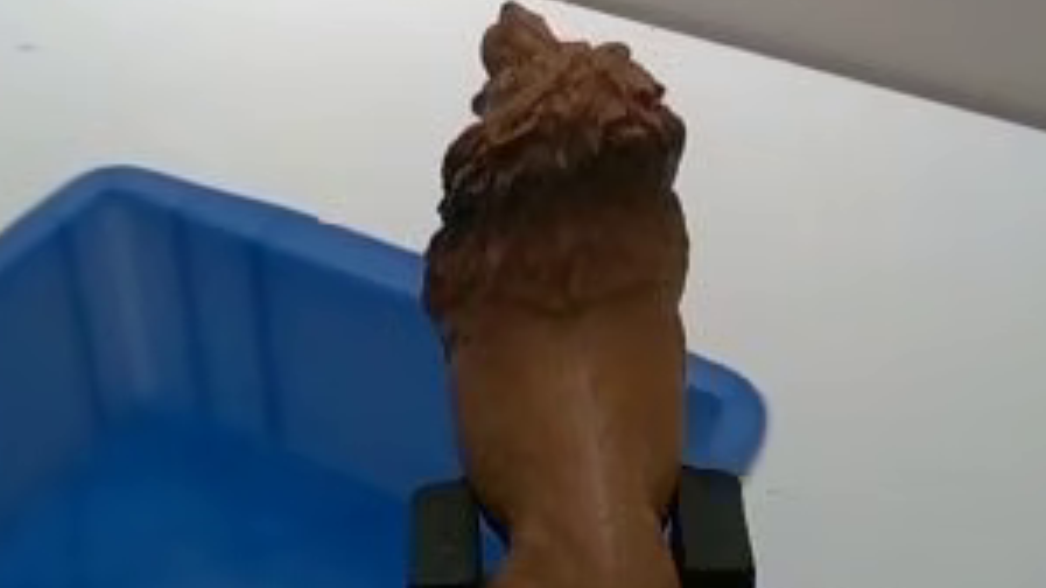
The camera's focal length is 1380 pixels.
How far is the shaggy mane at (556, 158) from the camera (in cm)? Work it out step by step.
Physical size: about 3.3 cm
Opposite edges: (556, 40), (556, 309)
Size in the image = 309 - 40 = 269 px
Depth = focal length * physical size / size in the image = 1380 * 3.3 / 269 = 16.9 cm
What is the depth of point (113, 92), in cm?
49.9
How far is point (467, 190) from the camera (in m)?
0.170
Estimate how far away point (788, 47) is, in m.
0.542
